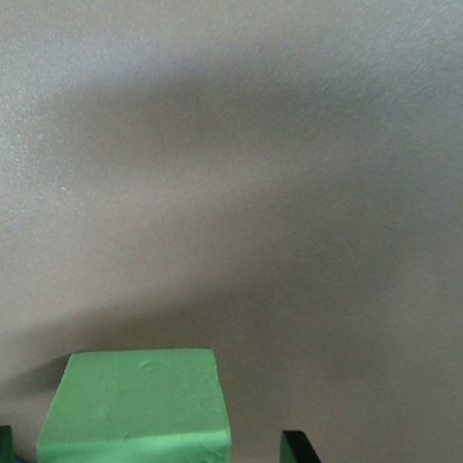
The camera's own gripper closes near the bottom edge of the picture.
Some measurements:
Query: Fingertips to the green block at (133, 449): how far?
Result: approximately 3.0 centimeters
